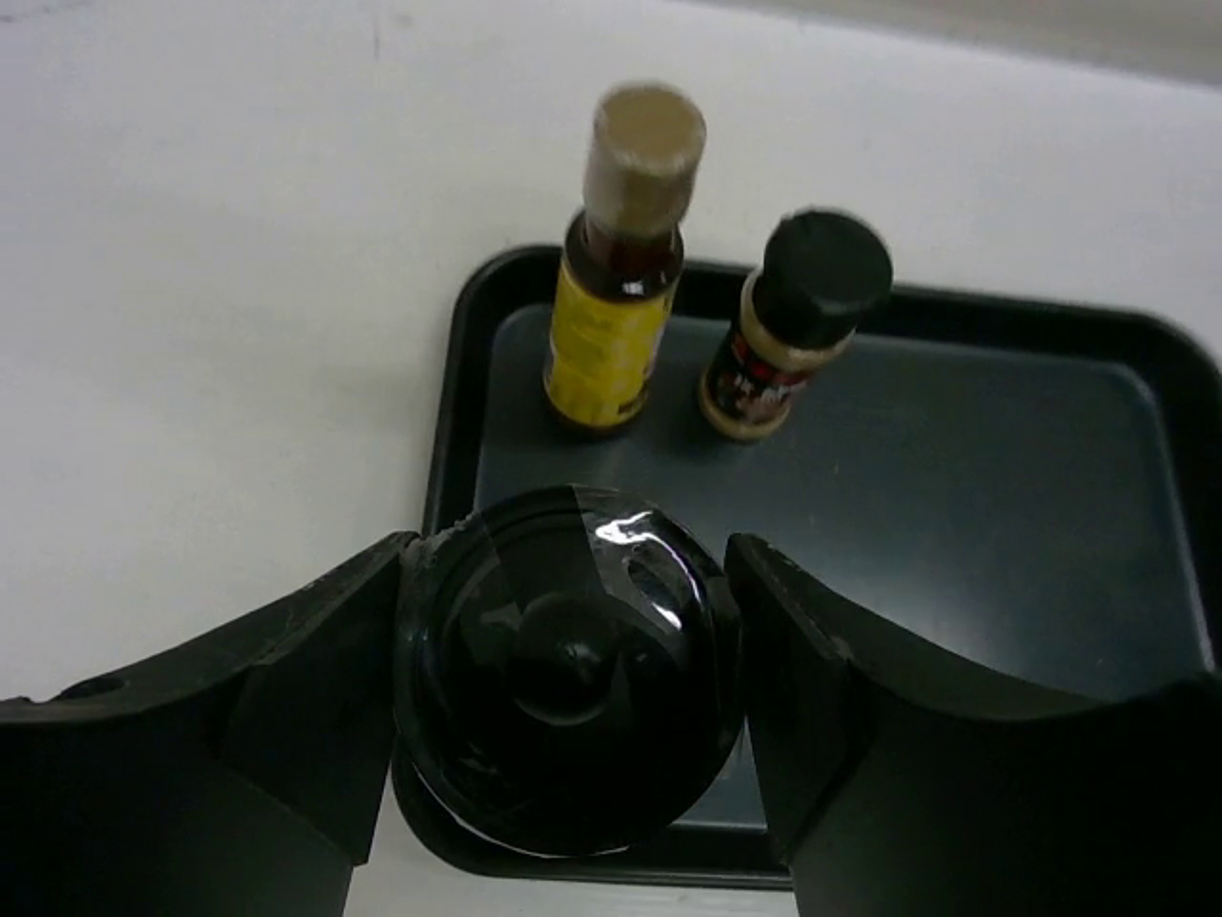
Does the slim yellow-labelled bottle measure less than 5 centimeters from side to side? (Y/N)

Y

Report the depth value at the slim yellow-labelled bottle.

It's about 20.9 centimeters away.

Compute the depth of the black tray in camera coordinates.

Depth: 32.6 centimeters.

